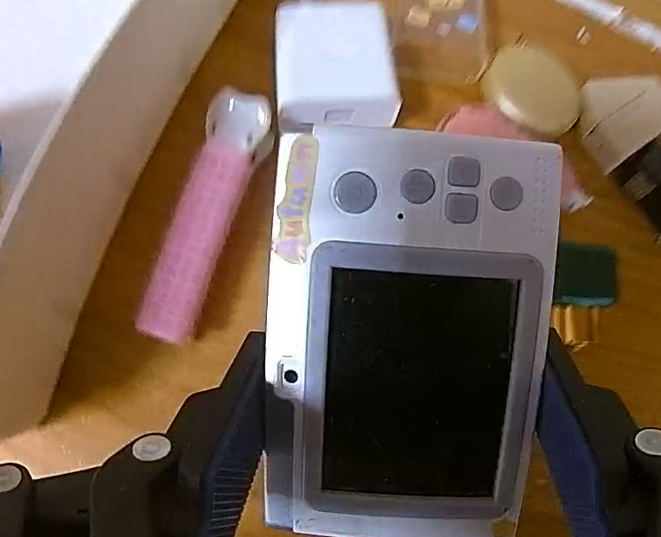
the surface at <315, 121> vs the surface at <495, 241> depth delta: 13.1 centimetres
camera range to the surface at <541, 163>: 9.6 centimetres
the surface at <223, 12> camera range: 23.8 centimetres
